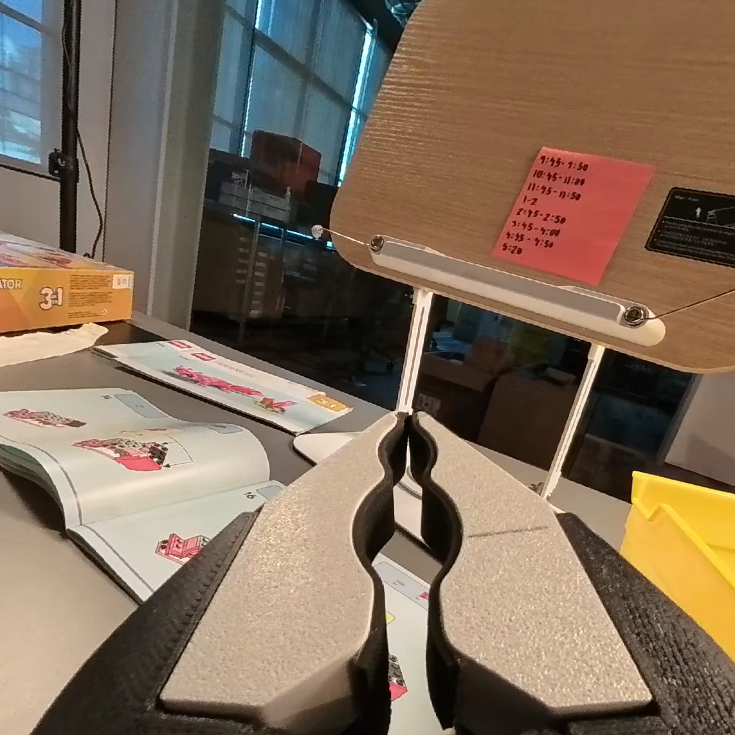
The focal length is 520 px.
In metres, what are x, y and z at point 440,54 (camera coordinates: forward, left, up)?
(0.443, -0.059, 0.230)

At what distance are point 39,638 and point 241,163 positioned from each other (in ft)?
13.799

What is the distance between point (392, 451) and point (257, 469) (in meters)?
0.243

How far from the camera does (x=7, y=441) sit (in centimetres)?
30.4

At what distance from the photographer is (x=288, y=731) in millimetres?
59

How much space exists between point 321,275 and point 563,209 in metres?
4.430

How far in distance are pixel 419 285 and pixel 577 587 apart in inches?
13.08

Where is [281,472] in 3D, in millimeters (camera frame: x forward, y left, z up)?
(371, 61, -79)

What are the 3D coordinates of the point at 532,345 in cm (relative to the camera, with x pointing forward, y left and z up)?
(414.0, -133.5, 13.4)

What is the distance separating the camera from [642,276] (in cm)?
31.5

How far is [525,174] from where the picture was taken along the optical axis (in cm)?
37.6

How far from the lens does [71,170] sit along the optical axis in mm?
989

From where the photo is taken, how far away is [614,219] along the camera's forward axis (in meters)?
0.335

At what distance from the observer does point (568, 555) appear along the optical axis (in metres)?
0.079

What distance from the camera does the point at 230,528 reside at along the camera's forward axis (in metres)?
0.092

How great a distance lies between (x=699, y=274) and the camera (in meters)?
0.299
